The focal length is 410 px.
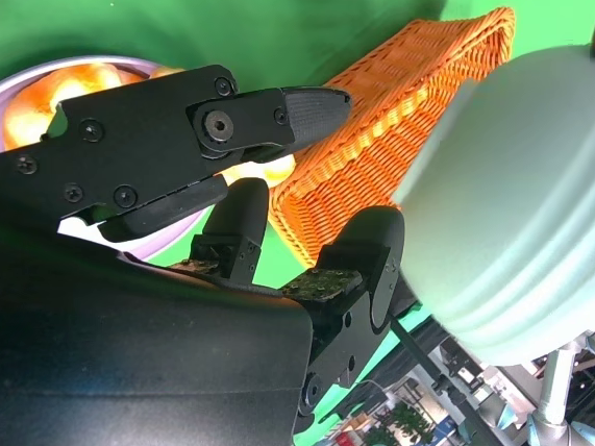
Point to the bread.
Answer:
(67, 94)

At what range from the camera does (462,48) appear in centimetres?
33.4

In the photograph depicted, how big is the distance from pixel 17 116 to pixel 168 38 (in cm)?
10.8

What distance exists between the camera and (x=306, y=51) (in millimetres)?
359

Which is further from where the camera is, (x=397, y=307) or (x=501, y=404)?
(x=501, y=404)

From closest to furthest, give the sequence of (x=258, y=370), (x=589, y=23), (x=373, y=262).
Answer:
(x=258, y=370), (x=373, y=262), (x=589, y=23)

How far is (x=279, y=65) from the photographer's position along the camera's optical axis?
35.2 cm

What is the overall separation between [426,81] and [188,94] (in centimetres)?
28.2

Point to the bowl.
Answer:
(536, 213)

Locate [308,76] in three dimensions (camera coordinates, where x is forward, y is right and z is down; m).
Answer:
(0.380, 0.011, -0.138)

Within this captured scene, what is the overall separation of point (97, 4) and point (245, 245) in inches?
8.02

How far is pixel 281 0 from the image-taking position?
0.31m

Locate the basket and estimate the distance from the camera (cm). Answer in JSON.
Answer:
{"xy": [389, 130], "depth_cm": 48.9}

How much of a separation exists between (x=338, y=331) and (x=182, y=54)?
0.866 ft

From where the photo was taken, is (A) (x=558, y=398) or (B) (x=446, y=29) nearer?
(B) (x=446, y=29)

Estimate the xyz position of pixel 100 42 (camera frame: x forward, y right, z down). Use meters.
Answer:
(0.260, -0.125, -0.115)

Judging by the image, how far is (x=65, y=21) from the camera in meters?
0.24

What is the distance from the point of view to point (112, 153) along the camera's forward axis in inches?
2.83

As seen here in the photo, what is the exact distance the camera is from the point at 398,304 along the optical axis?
93.4 centimetres

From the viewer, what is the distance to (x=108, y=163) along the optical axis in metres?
0.07
